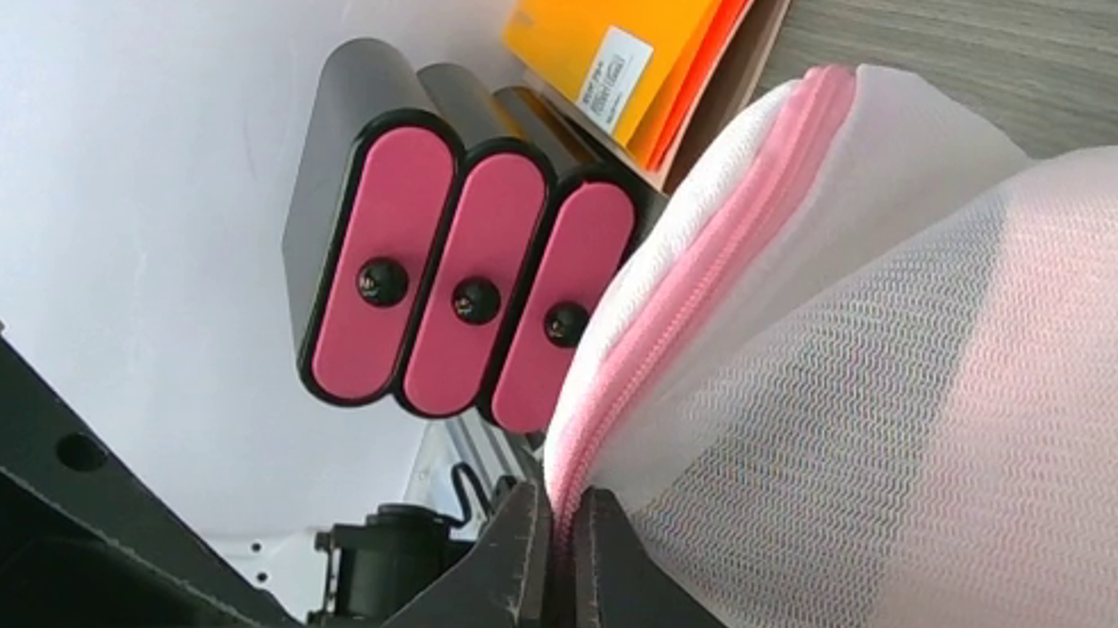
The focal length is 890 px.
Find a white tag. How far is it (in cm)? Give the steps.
Pixel: (618, 64)
Edges: (592, 117), (632, 37)
Apparent size = √((632 - 592)² + (117 - 37)²) = 89 px
Physical size ≈ 5.0 cm
Depth = focal length × physical size / apparent size = 890 × 5.0 / 89 = 50.0 cm
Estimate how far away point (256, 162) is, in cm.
71.5
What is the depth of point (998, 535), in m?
0.149
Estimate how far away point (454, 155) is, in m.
0.505
